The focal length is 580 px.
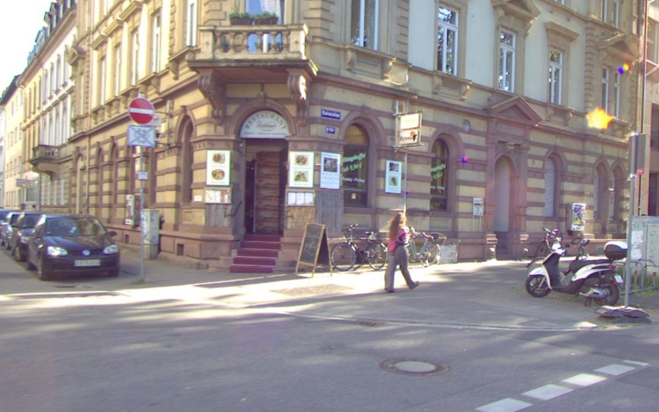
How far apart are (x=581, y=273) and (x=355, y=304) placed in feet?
14.6

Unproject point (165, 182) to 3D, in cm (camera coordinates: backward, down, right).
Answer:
(-1808, -68, -504)

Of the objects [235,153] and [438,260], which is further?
[438,260]

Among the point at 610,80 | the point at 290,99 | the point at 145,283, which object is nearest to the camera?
the point at 145,283

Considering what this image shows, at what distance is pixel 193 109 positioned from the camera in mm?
16284

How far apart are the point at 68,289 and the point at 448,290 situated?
293 inches

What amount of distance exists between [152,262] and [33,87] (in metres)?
33.9

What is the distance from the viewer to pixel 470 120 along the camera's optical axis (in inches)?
750

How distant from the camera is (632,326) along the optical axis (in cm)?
856

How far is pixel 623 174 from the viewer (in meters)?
25.6

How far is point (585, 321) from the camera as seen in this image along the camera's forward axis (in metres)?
8.85

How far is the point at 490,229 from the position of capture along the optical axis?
19507mm

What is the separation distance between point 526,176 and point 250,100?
1074cm

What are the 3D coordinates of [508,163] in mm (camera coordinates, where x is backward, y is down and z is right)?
(-21096, -1477, 6478)

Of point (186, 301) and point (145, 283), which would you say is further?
point (145, 283)

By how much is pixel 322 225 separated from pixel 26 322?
7502 millimetres

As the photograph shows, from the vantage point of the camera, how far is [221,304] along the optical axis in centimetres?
977

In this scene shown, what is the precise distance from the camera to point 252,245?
50.6 feet

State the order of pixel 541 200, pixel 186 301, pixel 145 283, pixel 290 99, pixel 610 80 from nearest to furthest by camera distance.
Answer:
pixel 186 301
pixel 145 283
pixel 290 99
pixel 541 200
pixel 610 80

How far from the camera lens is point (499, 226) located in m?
21.4

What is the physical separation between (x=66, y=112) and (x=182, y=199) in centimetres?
1922

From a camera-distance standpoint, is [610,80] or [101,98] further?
[101,98]

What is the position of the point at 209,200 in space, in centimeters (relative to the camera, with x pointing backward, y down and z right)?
(-1535, -12, -313)
